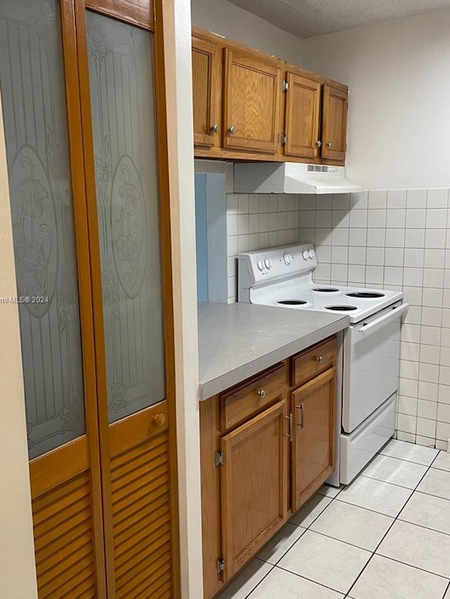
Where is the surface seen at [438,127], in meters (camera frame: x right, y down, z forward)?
(1.19, -0.96, 3.06)

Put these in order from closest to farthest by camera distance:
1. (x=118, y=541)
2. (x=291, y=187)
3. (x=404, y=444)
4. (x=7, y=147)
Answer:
(x=7, y=147) < (x=118, y=541) < (x=291, y=187) < (x=404, y=444)

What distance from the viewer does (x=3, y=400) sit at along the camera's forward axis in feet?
3.33

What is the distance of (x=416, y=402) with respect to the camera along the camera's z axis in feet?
10.9

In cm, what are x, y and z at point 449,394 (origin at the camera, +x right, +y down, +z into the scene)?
(131, 56, 320)

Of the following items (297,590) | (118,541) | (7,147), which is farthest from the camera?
(297,590)

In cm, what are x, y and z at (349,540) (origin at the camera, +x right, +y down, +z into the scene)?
(55, 107, 242)

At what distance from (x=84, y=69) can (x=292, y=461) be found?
1.77 metres

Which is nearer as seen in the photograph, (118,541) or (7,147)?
(7,147)

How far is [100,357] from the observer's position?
53.4 inches

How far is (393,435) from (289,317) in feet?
4.51

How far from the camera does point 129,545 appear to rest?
4.89 feet

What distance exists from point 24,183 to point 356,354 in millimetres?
1981

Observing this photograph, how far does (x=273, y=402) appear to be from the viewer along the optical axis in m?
2.18

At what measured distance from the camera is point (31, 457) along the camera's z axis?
121 centimetres

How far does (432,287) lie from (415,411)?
77cm

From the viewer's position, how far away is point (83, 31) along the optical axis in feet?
4.05

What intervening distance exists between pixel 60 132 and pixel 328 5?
2149 mm

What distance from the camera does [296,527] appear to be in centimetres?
251

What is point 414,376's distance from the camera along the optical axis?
3.30m

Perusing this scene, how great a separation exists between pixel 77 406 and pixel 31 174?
55 centimetres

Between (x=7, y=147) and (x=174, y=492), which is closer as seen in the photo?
(x=7, y=147)

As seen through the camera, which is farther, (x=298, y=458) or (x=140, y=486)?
(x=298, y=458)
